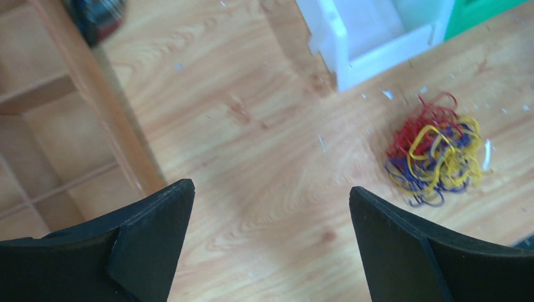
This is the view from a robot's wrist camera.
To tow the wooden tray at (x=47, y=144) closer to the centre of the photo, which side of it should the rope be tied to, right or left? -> Right
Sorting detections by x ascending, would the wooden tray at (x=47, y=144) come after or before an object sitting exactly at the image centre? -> Before
